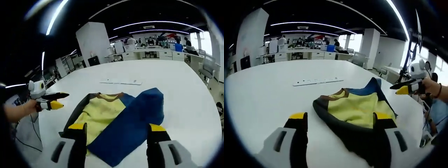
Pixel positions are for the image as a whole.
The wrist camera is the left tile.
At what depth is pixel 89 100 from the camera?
13.32 inches

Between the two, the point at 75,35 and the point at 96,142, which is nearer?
the point at 96,142

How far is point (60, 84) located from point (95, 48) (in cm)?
208.0

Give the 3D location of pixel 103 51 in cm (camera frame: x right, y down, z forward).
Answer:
(-50.5, -156.9, 270.3)

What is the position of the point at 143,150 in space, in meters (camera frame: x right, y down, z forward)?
(0.069, 0.150, 0.128)

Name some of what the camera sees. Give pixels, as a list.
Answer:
- garment [119, 119]

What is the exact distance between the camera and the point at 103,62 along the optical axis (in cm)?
278.7

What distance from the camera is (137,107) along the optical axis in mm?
176

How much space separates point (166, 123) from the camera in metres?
0.17

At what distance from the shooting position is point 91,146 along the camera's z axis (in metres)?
0.13

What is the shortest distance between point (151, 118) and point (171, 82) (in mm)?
287

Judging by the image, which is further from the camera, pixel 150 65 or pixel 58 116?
pixel 150 65

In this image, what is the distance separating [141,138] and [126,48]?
2.41 m

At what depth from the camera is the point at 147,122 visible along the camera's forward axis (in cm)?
16.9

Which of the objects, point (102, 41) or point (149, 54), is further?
point (149, 54)

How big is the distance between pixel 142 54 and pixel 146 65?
4.05 meters

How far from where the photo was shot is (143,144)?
0.14 metres

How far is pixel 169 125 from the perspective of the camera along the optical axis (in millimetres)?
156
